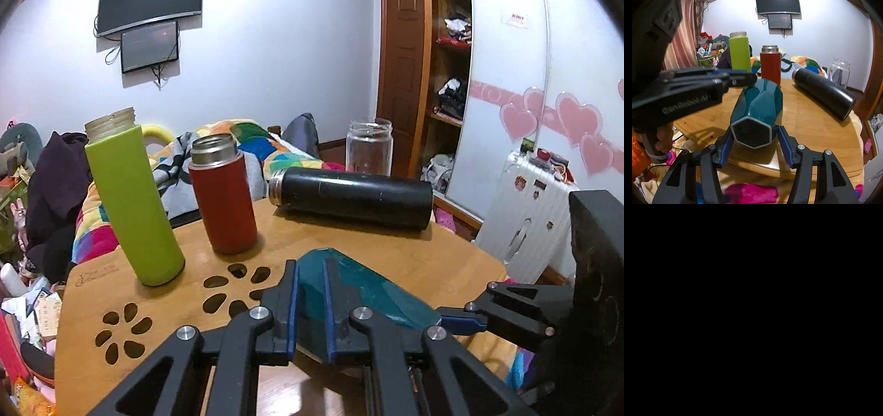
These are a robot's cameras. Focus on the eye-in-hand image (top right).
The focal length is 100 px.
How wide do my fingers need to spread to hold the teal faceted cup at (760, 103)?
Looks like 0.047 metres.
When you look at this picture and think about how far things are from the camera, which would you say is nearer, the round wooden table at (812, 125) or the teal faceted cup at (760, 103)?
The nearer one is the teal faceted cup.
